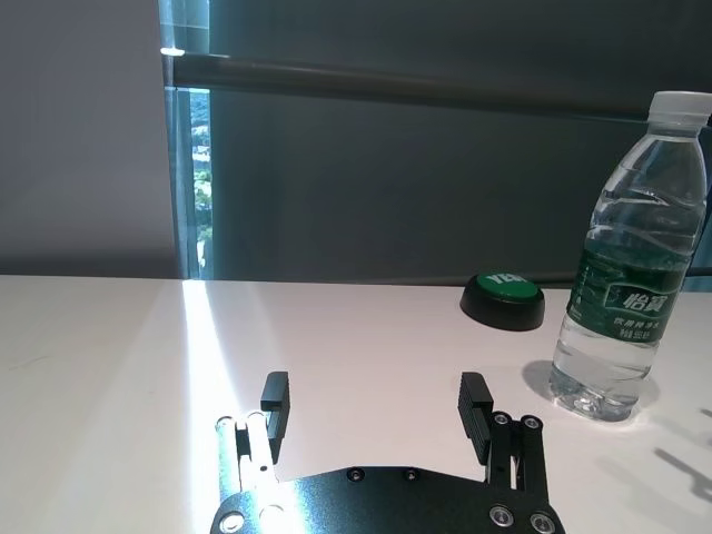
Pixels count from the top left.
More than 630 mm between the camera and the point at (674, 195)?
no
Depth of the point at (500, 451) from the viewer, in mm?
127
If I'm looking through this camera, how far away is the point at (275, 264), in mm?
1004
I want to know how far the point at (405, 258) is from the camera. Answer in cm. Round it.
107
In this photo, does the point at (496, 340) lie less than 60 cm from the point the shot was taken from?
yes
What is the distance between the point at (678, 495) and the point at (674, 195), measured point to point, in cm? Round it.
18
